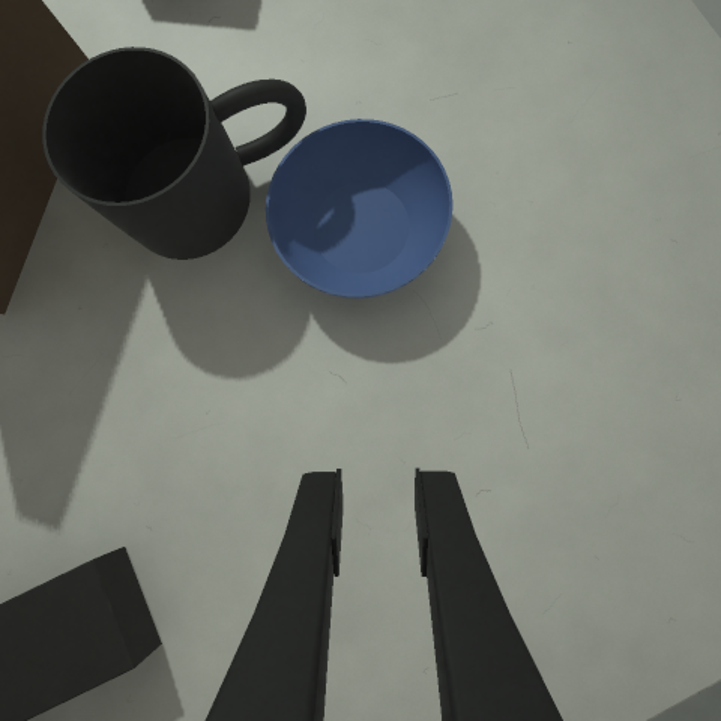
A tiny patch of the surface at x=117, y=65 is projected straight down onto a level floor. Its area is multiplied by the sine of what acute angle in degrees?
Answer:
0
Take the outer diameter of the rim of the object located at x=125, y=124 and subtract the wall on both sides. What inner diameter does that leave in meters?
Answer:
0.071
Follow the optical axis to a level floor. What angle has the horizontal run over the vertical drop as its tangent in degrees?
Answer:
9
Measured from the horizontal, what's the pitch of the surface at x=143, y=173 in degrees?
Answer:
1
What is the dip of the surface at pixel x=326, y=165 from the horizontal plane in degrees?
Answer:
46
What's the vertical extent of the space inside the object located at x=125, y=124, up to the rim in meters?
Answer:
0.068
